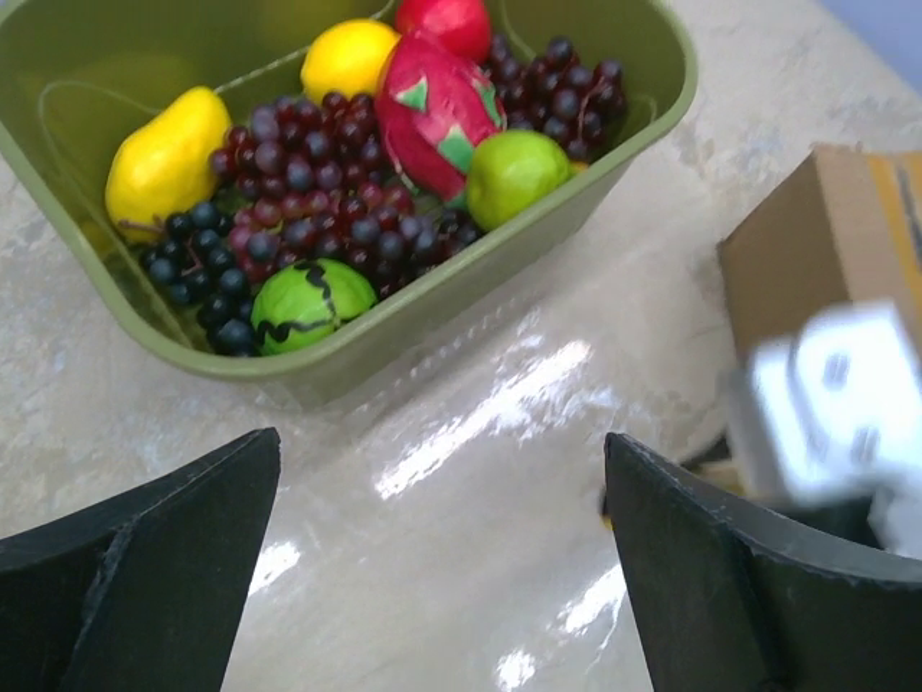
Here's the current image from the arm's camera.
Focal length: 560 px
Panning which way, right or left, would be a mistake if you want the olive-green bin @ x=91, y=68 centred in the shot?
=> right
After exchanging the two side halves of this picture, would the right half contain the part of the olive-green bin @ x=91, y=68?
=> yes
